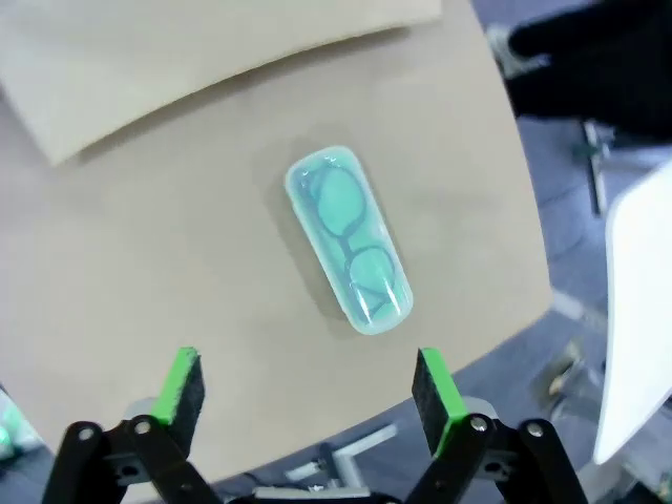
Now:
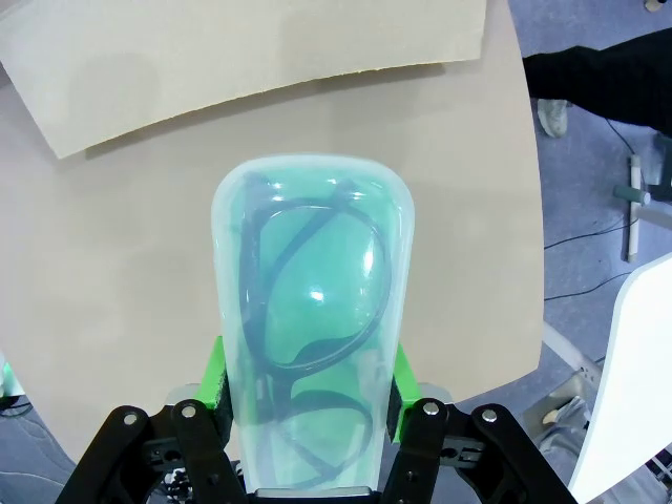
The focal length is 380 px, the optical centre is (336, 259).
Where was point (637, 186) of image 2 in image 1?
[593, 139]
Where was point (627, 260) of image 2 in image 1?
[598, 216]
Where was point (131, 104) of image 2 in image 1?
[127, 94]
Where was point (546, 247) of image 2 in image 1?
hidden
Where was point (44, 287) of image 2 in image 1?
[47, 310]
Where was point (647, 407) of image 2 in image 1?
[656, 335]
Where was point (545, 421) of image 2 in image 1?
[551, 389]
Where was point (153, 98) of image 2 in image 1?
[149, 85]
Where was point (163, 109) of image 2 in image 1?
[159, 96]
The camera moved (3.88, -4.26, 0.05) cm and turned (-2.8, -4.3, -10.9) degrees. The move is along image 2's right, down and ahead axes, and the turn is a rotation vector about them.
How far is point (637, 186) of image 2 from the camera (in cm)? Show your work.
Same point in image 1: (593, 139)
Lens distortion: too large to triangulate
Depth by eye ≈ 131.0 cm
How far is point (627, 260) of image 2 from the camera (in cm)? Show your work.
Same point in image 1: (598, 216)
Lens distortion: too large to triangulate
Depth by eye ≈ 148.7 cm
